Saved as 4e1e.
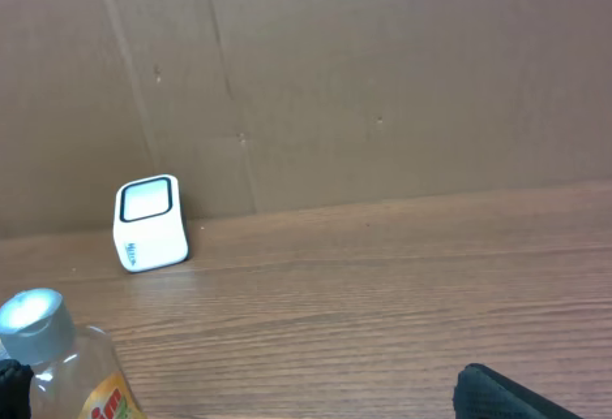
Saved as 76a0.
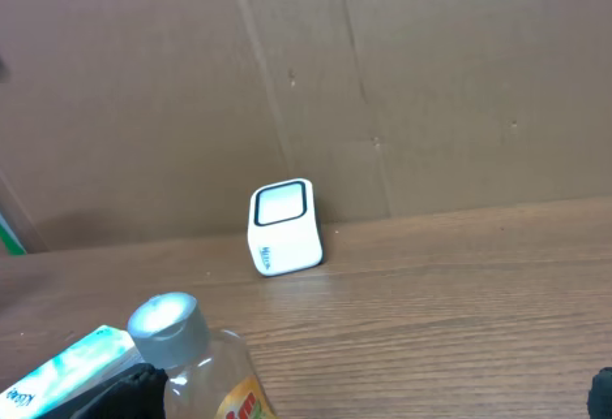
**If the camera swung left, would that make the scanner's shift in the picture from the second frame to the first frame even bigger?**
no

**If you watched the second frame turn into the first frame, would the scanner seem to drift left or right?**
left

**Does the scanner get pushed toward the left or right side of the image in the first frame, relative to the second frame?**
left

